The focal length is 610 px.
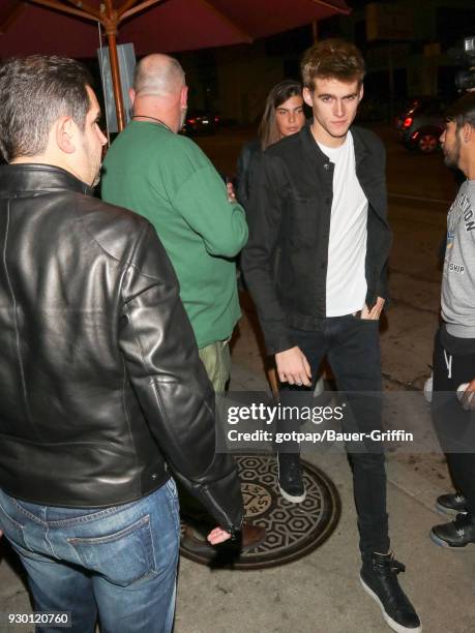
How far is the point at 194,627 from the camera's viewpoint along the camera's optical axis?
286 centimetres

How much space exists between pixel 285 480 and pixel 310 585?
0.73m

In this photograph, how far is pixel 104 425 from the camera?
172 centimetres

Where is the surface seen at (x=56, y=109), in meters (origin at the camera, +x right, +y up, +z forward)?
(-0.48, 0.55, 1.64)

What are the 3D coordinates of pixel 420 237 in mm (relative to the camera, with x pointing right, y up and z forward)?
(2721, 1176, 9125)

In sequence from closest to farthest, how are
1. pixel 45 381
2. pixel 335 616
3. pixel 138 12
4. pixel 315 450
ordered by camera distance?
1. pixel 45 381
2. pixel 335 616
3. pixel 315 450
4. pixel 138 12

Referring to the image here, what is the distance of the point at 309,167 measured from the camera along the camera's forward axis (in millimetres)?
2965

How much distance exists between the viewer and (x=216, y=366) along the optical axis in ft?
10.3

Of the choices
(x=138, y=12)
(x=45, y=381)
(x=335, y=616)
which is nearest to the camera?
(x=45, y=381)

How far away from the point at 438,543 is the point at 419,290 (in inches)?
167

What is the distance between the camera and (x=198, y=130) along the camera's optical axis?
33.2 m

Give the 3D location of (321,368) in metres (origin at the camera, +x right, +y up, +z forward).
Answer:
(0.66, -0.41, 4.83)

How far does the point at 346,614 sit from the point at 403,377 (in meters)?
2.67

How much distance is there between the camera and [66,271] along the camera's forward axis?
1612 millimetres

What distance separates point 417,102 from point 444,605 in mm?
18607

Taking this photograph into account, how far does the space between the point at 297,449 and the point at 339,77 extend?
6.60 feet

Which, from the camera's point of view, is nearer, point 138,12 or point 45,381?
point 45,381

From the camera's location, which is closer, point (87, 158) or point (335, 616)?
point (87, 158)

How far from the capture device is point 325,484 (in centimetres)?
383

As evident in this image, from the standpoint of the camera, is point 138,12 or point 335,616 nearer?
point 335,616

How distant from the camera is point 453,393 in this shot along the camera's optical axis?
3055 mm

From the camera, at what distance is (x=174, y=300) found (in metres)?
1.71

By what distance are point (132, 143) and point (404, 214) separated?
8522 mm
